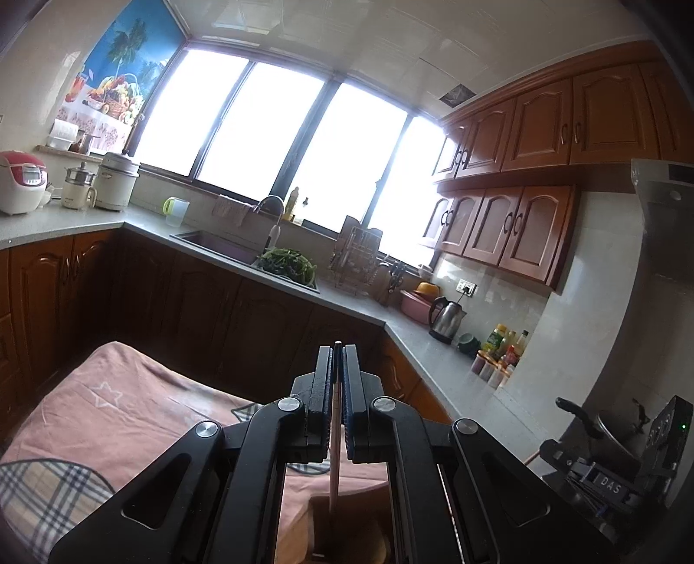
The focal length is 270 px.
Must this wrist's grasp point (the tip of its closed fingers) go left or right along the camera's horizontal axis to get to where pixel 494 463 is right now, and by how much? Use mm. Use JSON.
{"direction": "right", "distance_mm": 40}

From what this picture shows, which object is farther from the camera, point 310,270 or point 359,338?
point 310,270

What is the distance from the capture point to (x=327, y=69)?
5.137ft

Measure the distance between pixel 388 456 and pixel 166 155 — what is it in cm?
225.7

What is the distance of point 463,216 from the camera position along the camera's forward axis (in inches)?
55.00

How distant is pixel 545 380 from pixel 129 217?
1.98 m

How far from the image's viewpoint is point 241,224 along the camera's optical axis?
1595mm

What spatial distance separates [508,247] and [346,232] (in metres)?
0.96

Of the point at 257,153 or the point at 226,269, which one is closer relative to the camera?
the point at 226,269

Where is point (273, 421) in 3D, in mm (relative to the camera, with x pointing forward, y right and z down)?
(67, -17, 38)

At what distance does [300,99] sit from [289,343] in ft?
5.66

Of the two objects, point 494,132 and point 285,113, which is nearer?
point 494,132

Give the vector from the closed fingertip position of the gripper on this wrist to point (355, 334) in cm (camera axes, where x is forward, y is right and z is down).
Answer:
(115.1, 10.4, 20.5)

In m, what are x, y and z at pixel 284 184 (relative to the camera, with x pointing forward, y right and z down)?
(1.778, -0.347, -0.705)

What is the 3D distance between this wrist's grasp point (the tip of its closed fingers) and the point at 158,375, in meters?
0.43

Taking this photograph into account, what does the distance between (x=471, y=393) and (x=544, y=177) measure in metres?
0.90

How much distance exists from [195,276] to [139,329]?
18.46 inches

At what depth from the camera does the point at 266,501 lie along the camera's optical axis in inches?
1.56

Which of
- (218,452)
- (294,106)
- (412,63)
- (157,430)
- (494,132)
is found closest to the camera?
(218,452)

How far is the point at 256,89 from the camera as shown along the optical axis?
62.44 inches

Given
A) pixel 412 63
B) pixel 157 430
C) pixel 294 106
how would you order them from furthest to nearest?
pixel 294 106 > pixel 412 63 > pixel 157 430

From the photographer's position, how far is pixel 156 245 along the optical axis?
105.0cm

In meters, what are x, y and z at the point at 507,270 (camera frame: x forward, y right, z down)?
(0.958, 0.729, -0.060)

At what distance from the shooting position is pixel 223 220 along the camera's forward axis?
1575mm

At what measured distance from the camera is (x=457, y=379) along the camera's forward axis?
34.21 inches

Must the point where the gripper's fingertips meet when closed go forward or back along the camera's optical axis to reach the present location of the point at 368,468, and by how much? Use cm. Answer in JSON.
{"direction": "forward", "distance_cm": 26.7}

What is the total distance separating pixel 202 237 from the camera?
1.44 meters
